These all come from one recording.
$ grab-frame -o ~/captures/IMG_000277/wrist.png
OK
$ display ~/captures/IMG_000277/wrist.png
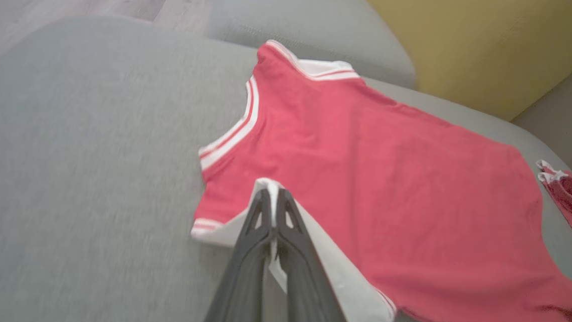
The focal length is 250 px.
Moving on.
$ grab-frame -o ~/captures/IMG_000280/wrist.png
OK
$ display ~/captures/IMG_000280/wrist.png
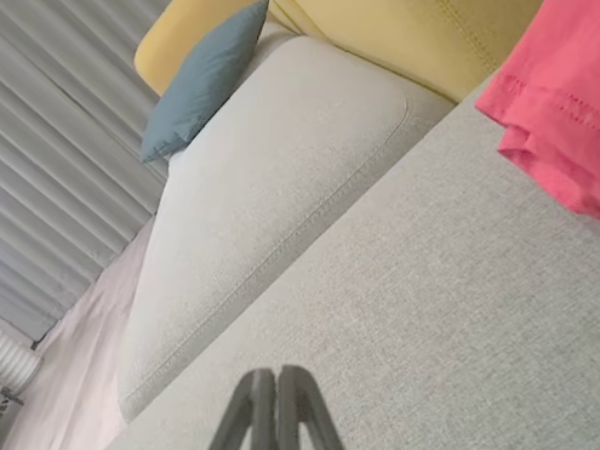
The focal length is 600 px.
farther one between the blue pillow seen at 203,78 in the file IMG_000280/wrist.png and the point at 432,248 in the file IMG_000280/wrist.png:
The blue pillow seen at 203,78 in the file IMG_000280/wrist.png.
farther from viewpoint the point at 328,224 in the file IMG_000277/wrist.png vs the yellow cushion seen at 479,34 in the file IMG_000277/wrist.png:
The yellow cushion seen at 479,34 in the file IMG_000277/wrist.png.
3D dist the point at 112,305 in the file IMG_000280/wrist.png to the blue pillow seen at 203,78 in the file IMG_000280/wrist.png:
1673 millimetres.
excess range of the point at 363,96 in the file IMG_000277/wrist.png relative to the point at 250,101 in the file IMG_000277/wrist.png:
78 millimetres.
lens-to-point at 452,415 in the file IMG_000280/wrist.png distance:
232 millimetres.
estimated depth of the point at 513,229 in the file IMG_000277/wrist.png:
297 millimetres.
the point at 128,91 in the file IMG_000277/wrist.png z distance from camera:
254 millimetres.
